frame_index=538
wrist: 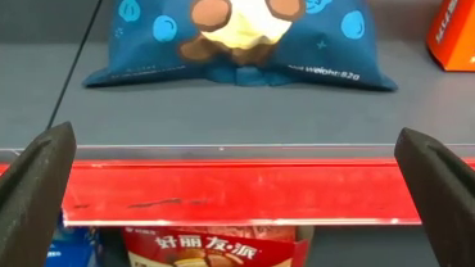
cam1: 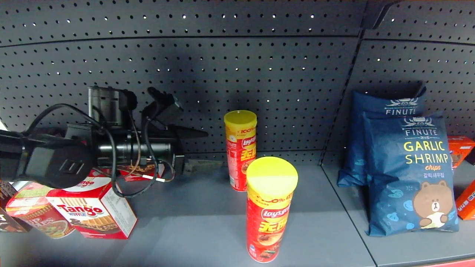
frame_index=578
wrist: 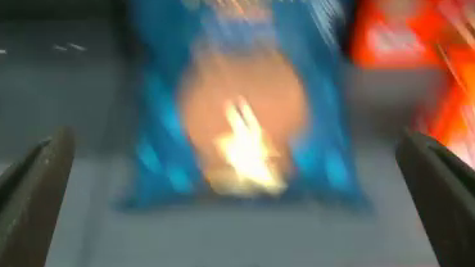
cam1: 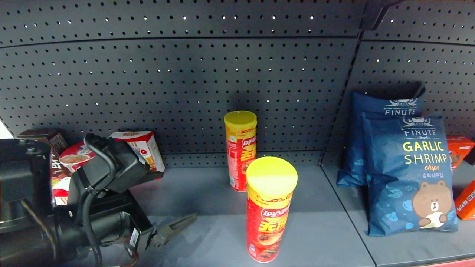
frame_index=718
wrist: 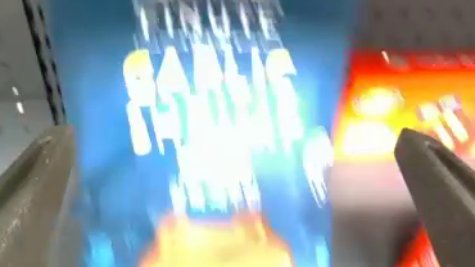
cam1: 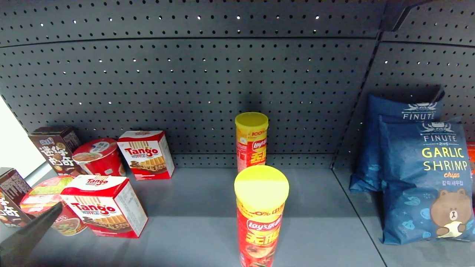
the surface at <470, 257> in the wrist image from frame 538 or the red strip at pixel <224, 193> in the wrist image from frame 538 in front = surface at <470, 257> in the wrist image from frame 538
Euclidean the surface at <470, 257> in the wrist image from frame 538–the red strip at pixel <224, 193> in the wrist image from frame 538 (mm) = 167
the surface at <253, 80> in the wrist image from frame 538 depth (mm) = 284
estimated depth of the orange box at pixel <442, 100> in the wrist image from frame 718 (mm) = 408
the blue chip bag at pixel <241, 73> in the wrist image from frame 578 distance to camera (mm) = 270
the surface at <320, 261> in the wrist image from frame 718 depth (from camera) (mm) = 233
